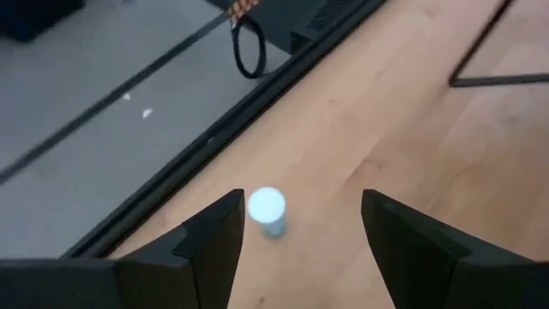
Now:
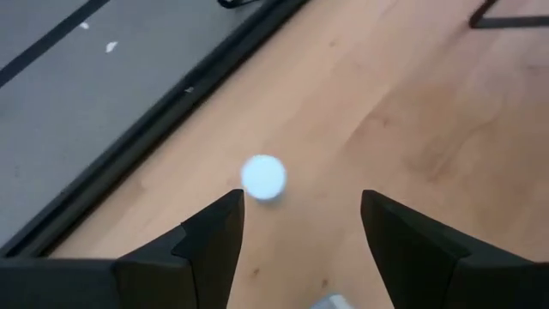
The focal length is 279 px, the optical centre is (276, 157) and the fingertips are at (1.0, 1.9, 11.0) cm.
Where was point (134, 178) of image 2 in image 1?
[160, 212]
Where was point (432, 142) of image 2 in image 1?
[423, 183]
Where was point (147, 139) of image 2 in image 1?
[173, 179]
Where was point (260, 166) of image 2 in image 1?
[264, 195]
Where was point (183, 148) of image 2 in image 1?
[202, 188]
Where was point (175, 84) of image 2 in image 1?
[199, 136]
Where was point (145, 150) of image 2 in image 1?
[171, 189]
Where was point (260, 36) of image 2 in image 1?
[270, 97]
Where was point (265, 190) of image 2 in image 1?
[267, 217]
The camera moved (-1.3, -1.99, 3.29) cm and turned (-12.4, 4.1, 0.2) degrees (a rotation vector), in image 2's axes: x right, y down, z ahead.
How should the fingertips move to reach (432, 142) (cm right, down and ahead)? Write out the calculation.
Match in image 1: (423, 183)
Lens distortion: small
Without the rotation = (423, 183) rotated by (12.4, -4.1, -0.2) degrees = (399, 122)
Parallax in x = 399 - 432 = -33 px
Pixels from centre = 399 - 276 = 123 px
Depth = (focal length * move right - pixels from centre * move ahead) / parallax = (279 * (-1.3) - 123 * 3.29) / (-33) = (-362.7 - 404.67) / (-33) = -767.37 / (-33) = 23.3 cm
Right of the camera ≈ 13.2 cm
Down from the camera ≈ -1.3 cm
Offset = (right, down, depth) - fingertips = (13.2, -1.3, 23.3) - (1.0, 1.9, 11.0) = (12.2, -3.2, 12.3) cm
Would closing now pinch that exact spot? no
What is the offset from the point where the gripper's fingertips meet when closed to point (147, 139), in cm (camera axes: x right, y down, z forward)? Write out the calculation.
Match in image 1: (173, 179)
Lens distortion: small
Without the rotation = (173, 179) rotated by (12.4, -4.1, -0.2) degrees = (149, 118)
Parallax in y = 118 - 139 = -21 px
Pixels from centre = 118 - 157 = -39 px
Depth = (focal length * move down - pixels from centre * move ahead) / parallax = (279 * (-1.99) - (-39) * 3.29) / (-21) = (-555.21 - (-128.31)) / (-21) = -426.9 / (-21) = 20.3 cm
Right of the camera = (x - centre x) * depth / focal length = (147 - 276) * 20.3 / 279 = -9.4 cm
Down from the camera = (y - centre y) * depth / focal length = (139 - 157) * 20.3 / 279 = -1.3 cm
Offset = (right, down, depth) - fingertips = (-9.4, -1.3, 20.3) - (1.0, 1.9, 11.0) = (-10.4, -3.2, 9.3) cm
Would closing now pinch that exact spot? no
